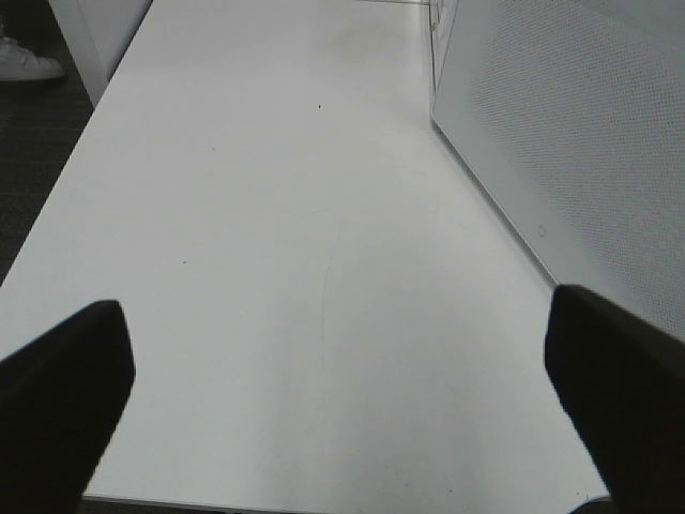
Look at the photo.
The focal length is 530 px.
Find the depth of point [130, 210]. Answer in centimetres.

46.2

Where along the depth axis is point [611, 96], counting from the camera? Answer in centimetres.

31.6

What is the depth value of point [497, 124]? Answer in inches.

17.0

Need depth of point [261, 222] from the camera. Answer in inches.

18.1

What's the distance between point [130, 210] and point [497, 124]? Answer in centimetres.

31.9

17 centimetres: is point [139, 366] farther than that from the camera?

yes

